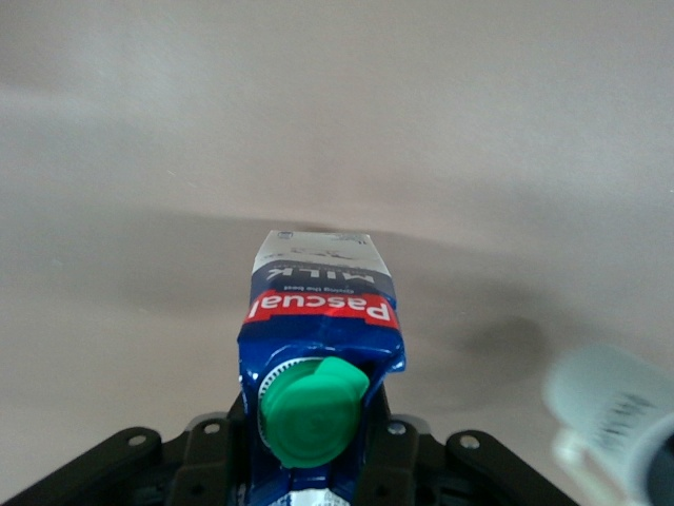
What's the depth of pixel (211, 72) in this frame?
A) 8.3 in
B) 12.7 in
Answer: B) 12.7 in
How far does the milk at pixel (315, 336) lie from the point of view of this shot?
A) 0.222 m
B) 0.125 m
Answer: B) 0.125 m
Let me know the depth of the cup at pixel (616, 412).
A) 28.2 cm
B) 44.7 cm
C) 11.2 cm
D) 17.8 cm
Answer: A) 28.2 cm
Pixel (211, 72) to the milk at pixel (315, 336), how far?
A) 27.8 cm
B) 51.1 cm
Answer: A) 27.8 cm
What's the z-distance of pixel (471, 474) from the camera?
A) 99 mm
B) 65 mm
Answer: A) 99 mm
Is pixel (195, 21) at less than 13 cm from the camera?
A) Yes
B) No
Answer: B) No
